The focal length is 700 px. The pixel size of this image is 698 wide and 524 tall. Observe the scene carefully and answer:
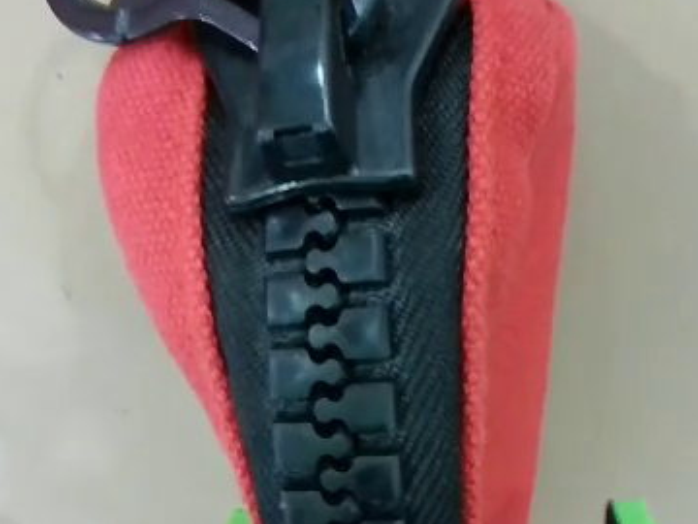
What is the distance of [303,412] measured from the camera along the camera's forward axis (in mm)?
75

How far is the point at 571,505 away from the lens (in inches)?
7.62

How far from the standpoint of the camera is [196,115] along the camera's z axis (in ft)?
0.265

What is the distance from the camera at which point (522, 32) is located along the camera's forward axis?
7.9 centimetres

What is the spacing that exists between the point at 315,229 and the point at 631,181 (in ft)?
0.359

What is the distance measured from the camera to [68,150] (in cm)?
17.3

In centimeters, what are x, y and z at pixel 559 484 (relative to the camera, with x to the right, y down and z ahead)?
(6.0, 6.4, 19.1)

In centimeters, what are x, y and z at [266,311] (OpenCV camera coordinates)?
(-0.9, 0.5, 7.5)

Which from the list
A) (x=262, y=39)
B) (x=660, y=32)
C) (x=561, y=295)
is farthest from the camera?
(x=561, y=295)

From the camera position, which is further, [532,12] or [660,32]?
[660,32]

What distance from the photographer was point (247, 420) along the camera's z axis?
7.7 cm

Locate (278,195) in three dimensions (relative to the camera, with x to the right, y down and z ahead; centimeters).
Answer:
(-0.7, -0.7, 7.4)

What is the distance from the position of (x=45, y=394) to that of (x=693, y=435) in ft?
0.639

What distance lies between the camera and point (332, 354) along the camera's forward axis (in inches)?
2.89

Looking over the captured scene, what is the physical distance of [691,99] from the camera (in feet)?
0.483

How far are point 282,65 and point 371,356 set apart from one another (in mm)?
32

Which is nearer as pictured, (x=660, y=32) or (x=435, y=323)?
(x=435, y=323)

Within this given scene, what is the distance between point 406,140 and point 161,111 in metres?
0.031

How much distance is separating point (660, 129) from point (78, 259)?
15.2 cm

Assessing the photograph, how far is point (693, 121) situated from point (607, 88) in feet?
0.073

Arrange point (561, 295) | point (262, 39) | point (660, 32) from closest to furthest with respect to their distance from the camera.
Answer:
point (262, 39)
point (660, 32)
point (561, 295)

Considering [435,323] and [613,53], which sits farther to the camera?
[613,53]

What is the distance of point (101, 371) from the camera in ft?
0.649
